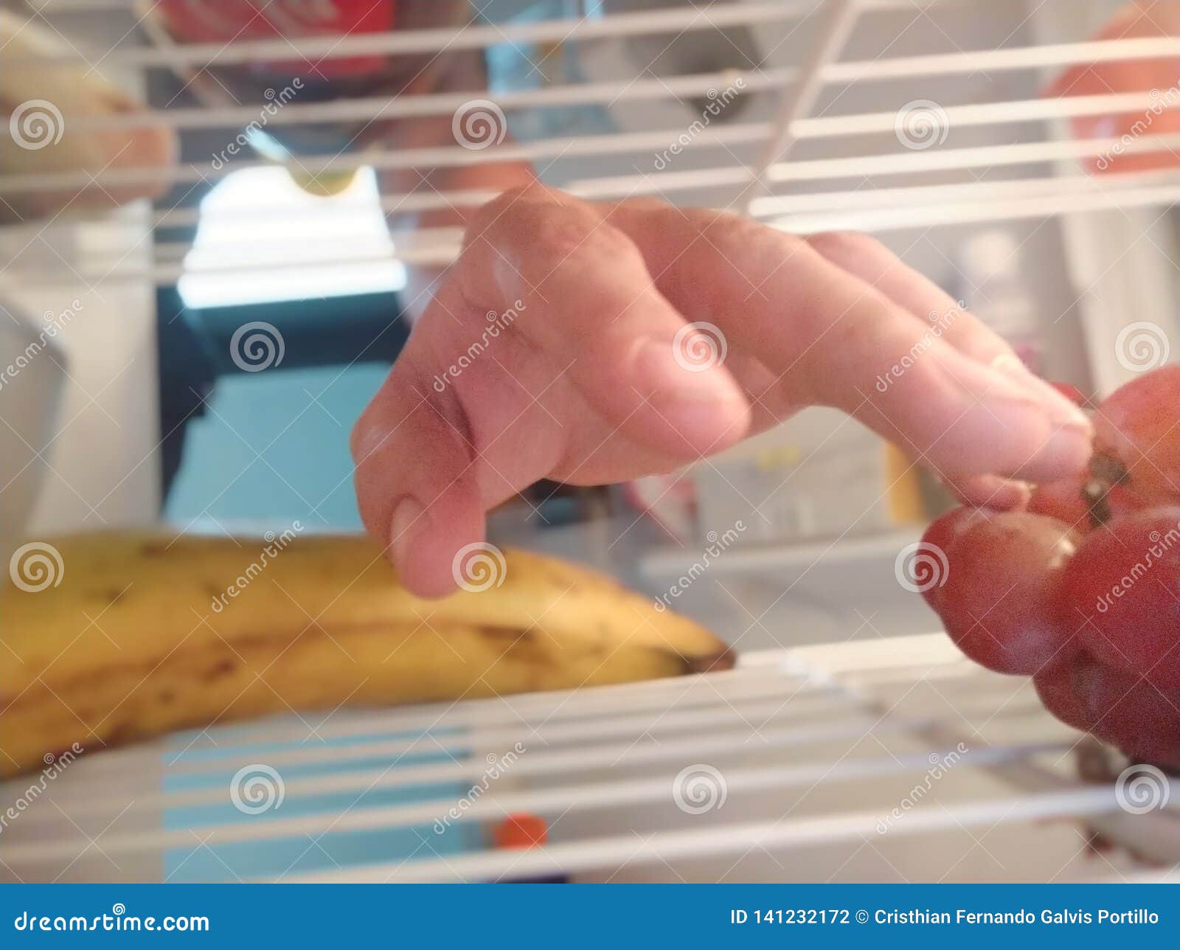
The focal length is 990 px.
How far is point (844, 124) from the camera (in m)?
0.15
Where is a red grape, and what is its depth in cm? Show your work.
Pixel: (1007, 590)
Edges: (998, 672), (1015, 511)
Size in pixels = √((1015 - 998)² + (672 - 511)²) = 162 px
Actual size ≈ 2.3 cm
Distance from the camera = focal length × actual size / size in pixels = 990 × 2.3 / 162 = 14.1 cm
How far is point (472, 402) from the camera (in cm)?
14.6
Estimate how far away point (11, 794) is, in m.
0.15
